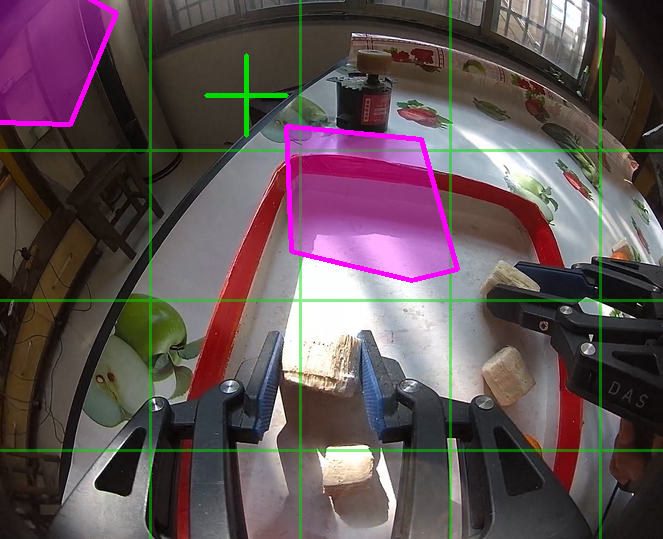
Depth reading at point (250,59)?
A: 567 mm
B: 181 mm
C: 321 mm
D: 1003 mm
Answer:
D
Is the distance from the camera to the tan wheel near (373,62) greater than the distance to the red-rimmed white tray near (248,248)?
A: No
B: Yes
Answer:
B
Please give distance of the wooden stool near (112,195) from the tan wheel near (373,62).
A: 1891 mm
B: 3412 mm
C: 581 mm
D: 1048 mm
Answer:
A
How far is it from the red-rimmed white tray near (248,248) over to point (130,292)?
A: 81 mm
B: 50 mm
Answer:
A
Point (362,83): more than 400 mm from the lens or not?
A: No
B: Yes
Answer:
A
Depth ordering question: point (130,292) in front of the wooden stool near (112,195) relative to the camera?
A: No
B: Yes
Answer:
B
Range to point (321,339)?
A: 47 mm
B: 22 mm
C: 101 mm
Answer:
C
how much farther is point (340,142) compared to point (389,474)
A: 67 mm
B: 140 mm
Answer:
B
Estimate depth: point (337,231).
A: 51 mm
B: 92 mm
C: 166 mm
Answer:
C
